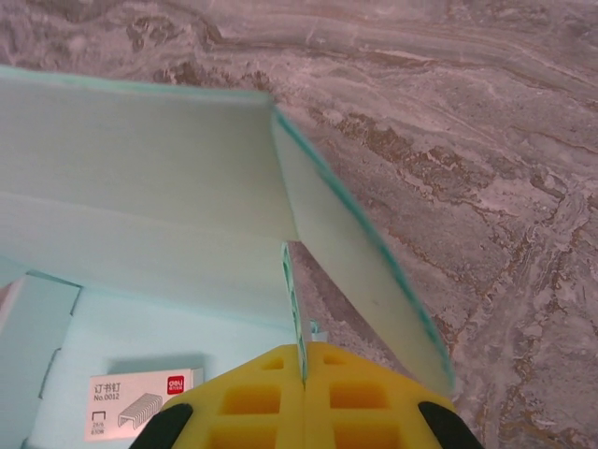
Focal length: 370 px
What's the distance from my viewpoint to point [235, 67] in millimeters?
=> 318 mm
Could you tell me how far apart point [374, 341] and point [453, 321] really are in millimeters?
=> 51 mm
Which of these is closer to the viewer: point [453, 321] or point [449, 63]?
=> point [453, 321]
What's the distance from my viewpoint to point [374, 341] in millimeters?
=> 220 mm
